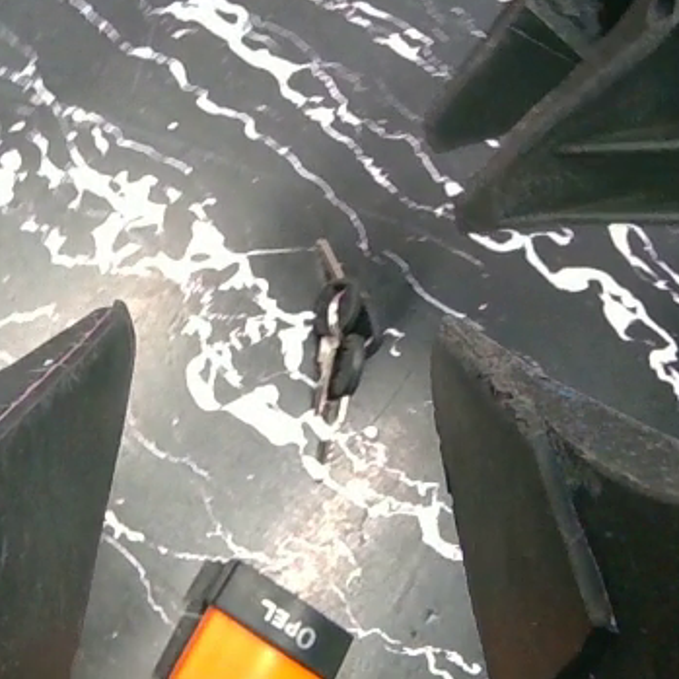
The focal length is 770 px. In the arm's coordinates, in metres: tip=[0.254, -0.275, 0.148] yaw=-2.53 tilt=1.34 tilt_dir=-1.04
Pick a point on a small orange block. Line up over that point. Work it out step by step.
Small orange block: pixel (228, 660)
Spot straight below the gripper: (155, 453)
Gap right in the picture ~ 0.023 m
Gap up in the picture ~ -0.063 m
Picture right, in the arm's axes = (cos(yaw), sin(yaw)) = (cos(-2.53), sin(-2.53)) = (-0.819, -0.574)
Picture up, in the arm's axes = (-sin(yaw), cos(yaw)) = (0.574, -0.819)
Move = gap right * picture right + gap up * picture up = 0.023 * (-0.819, -0.574) + (-0.063) * (0.574, -0.819) = (-0.055, 0.038) m
Goal = tip + move = (0.254, -0.275) + (-0.055, 0.038) = (0.199, -0.237) m
Length of the move = sqrt((-0.055)**2 + 0.038**2) = 0.067 m
Lined up to begin with (within 0.02 m)? 0.067 >= 0.02, so no
